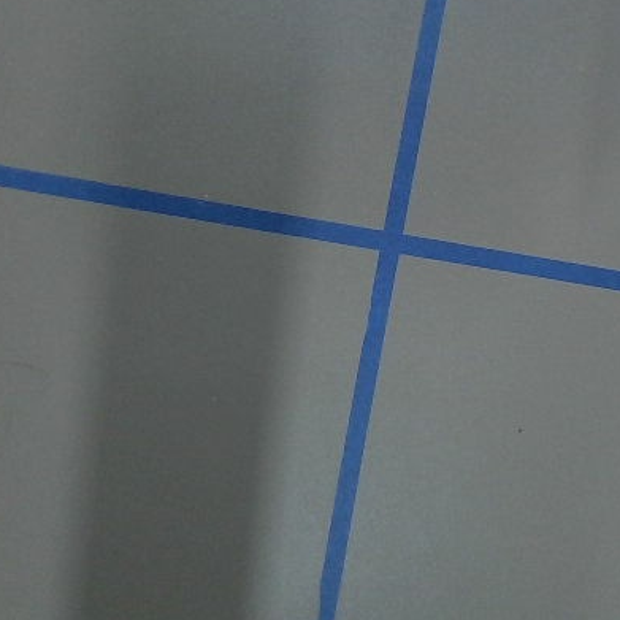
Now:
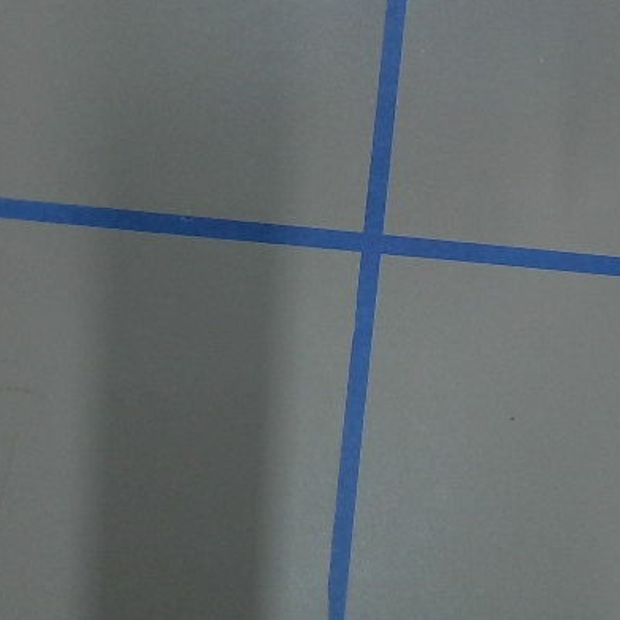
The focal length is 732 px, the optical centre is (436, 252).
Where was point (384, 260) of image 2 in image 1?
[402, 261]
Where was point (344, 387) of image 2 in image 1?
[352, 386]
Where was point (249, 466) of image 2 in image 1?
[250, 459]
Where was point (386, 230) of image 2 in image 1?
[406, 230]
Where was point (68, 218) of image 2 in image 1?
[84, 193]
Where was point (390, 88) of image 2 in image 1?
[422, 84]
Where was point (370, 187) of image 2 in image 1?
[394, 185]
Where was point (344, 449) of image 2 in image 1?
[348, 449]
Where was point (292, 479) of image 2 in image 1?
[292, 475]
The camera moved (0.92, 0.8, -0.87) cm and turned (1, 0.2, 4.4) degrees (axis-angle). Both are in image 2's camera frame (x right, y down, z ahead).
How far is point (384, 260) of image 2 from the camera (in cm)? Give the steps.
Match in image 1: (402, 261)
Lens distortion: small
Corrected for the turn = (402, 261) rotated by (-1, -0.2, -4.4) degrees = (401, 276)
Disparity in x = 401 − 384 = 17 px
Pixels from centre = 401 − 436 = -35 px
Depth = (focal length × move right − pixels from centre × move ahead) ÷ disparity = (732 × 0.92 − (-35) × (-0.87)) ÷ 17 = (673.44 − 30.45) ÷ 17 = 642.99 ÷ 17 = 37.8 cm
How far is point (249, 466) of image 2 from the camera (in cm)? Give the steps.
Match in image 1: (250, 459)
Lens distortion: small
Corrected for the turn = (250, 459) rotated by (-1, -0.2, -4.4) degrees = (263, 487)
Disparity in y = 487 − 466 = 21 px
Pixels from centre = 487 − 252 = 235 px
Depth = (focal length × move down − pixels from centre × move ahead) ÷ disparity = (732 × 0.8 − 235 × (-0.87)) ÷ 21 = (585.6 − (-204.45)) ÷ 21 = 790.05 ÷ 21 = 37.6 cm
